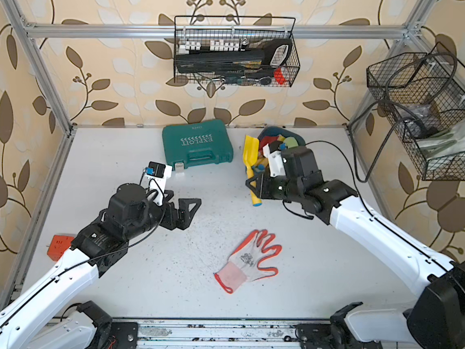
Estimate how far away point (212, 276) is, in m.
0.857
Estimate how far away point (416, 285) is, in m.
0.441
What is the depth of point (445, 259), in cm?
44.2
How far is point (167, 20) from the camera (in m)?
0.921
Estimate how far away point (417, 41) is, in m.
0.882
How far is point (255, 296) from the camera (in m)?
0.832
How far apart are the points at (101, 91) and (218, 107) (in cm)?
45.5
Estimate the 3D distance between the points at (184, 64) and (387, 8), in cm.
63.1
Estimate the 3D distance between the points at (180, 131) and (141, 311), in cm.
63.5
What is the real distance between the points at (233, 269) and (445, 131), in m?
0.629
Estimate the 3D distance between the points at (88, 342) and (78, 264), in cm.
24.7
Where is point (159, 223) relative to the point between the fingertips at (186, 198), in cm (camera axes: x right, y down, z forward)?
-5.7, 4.2, -8.8
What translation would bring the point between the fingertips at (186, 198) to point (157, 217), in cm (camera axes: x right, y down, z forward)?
-6.1, 2.5, -10.1
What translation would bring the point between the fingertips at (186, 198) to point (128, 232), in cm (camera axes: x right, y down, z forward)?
-11.2, 4.5, -15.6
